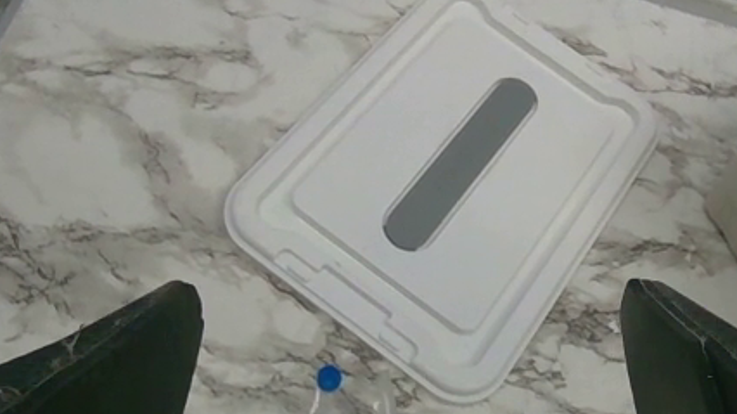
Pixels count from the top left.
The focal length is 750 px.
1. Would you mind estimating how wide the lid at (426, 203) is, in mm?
That'd be about 213 mm.
